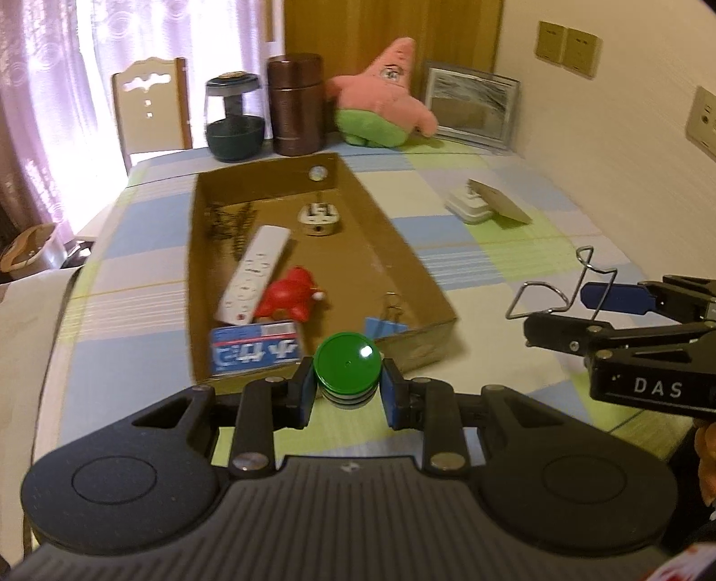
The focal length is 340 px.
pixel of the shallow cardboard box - (404,263)
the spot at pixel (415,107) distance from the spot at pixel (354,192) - 290 mm.
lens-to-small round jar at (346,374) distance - 137 mm.
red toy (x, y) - (291,297)
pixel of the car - Not in view.
